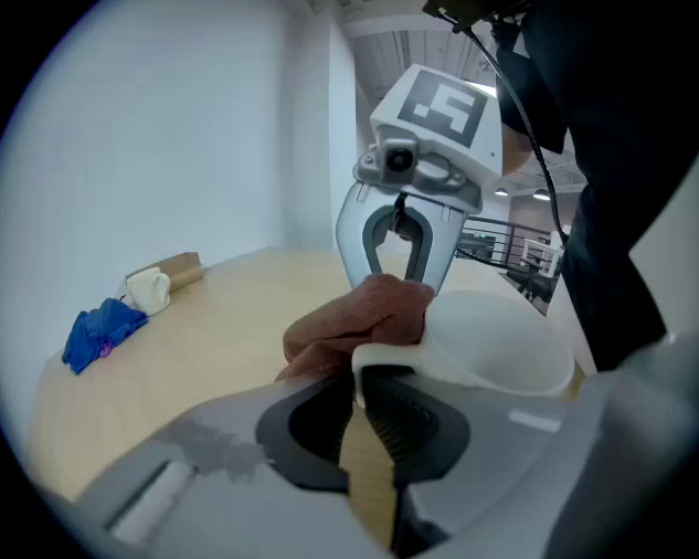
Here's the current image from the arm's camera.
Q: For pixel <295, 196> and pixel <230, 231>, whose distance to the camera is larger?
A: Pixel <295, 196>.
Q: Which has the larger distance to the camera, pixel <226, 329> or pixel <317, 361>?
A: Pixel <226, 329>.
Q: How far into the scene is pixel <433, 185>, counting from the camera?
A: About 0.105 m.
Q: Between pixel <403, 189> and pixel <274, 415>, which is nearer the lens?
A: Pixel <274, 415>.
Q: Work out how far pixel <226, 329> is from pixel <433, 185>.
A: About 0.311 m.
Q: how far away is pixel <274, 415> from pixel <317, 361>
A: About 0.039 m.
